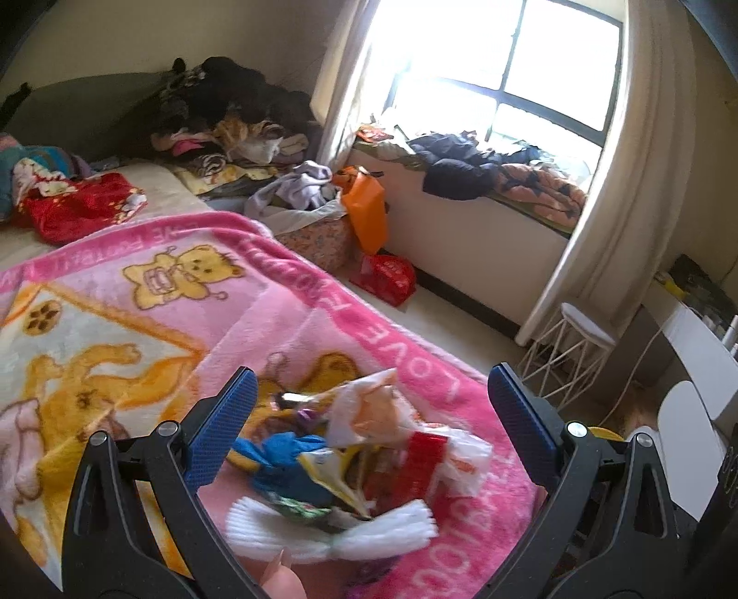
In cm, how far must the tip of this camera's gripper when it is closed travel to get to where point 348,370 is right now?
21.7

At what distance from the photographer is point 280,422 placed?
0.25 m

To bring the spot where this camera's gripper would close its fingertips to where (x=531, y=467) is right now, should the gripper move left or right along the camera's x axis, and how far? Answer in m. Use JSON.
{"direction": "right", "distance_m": 0.050}

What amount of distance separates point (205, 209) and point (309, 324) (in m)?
0.62

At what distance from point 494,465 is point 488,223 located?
4.335 ft

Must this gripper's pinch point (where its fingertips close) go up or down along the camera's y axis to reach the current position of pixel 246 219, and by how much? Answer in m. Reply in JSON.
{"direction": "up", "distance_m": 0.214}

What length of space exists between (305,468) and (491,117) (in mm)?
2338

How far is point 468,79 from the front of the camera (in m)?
1.69

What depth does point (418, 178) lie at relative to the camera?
1503 mm

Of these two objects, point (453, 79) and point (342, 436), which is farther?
point (453, 79)

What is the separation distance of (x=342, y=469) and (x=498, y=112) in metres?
2.34

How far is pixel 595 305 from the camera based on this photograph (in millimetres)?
1056

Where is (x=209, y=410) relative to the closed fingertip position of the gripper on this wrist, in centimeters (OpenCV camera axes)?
(-4.9, 0.2, -5.8)

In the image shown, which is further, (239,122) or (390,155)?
(390,155)

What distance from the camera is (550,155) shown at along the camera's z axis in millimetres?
1188

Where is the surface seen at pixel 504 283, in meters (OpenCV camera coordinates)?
(0.728, -0.055, 1.413)

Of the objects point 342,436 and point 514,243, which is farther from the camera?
point 514,243

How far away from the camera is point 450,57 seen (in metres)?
1.68

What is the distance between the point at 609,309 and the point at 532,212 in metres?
0.63

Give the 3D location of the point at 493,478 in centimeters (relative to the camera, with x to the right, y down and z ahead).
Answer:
(14.1, 20.9, 24.9)

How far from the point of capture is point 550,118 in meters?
1.45

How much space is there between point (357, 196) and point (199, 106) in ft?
3.32

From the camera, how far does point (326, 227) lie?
53.07 inches

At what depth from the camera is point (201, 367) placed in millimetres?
249

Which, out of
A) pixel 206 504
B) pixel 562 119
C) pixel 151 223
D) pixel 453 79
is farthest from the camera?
pixel 453 79

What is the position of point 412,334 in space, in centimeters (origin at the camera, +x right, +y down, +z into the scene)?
(6.8, 6.5, 44.4)

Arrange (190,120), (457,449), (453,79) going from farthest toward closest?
1. (453,79)
2. (190,120)
3. (457,449)
